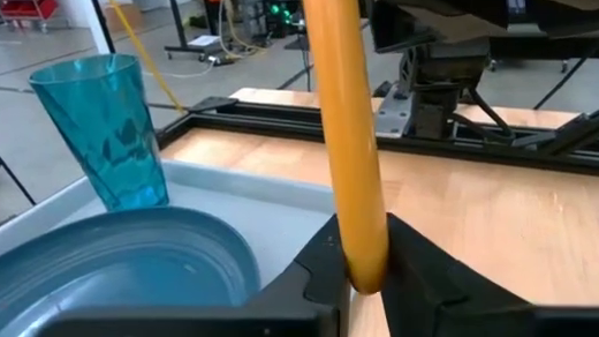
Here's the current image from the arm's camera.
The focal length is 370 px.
pixel x=532, y=157 / pixel x=368, y=173 distance (inches): 16.5
closest between pixel x=532, y=157 and pixel x=442, y=224: pixel x=442, y=224
pixel x=368, y=173 z-depth (inches): 3.0
